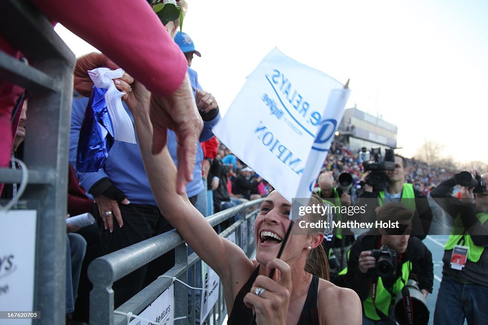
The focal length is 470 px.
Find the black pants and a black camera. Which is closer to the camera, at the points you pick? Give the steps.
Black pants: pixel (131, 235), depth ≈ 176.7 cm
Black camera: pixel (379, 168), depth ≈ 315.6 cm
Comparison: 176.7 < 315.6
Closer to the camera: black pants
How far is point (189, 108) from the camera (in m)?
1.065
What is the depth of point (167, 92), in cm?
104.3
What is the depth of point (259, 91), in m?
1.470
